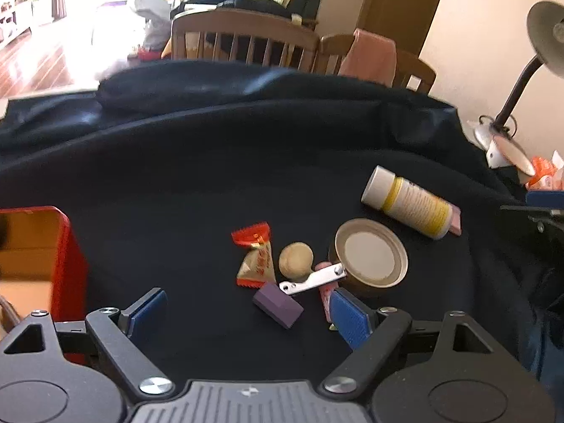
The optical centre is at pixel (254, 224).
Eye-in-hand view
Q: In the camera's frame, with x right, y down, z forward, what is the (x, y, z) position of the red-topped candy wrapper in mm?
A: (5, 33, 259)
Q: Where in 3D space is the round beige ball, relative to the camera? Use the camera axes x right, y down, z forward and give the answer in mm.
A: (38, 33, 255)
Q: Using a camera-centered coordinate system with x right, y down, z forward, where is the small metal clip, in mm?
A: (53, 51, 253)
